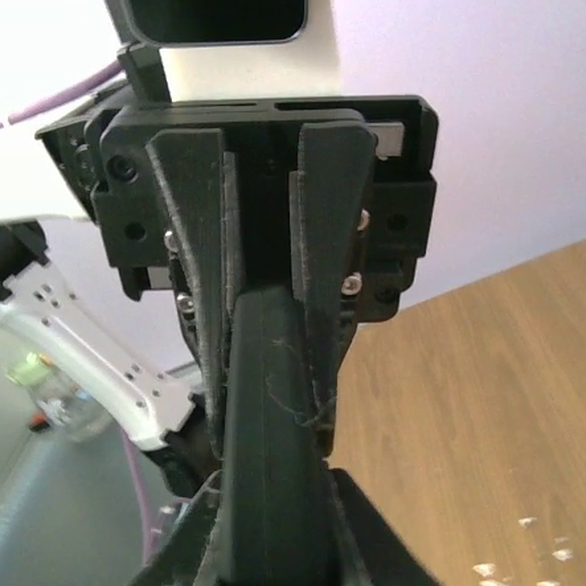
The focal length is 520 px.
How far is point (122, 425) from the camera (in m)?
0.487
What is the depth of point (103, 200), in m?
0.151
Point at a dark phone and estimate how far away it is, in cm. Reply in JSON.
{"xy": [167, 23], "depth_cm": 12.9}
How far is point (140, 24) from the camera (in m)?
0.129
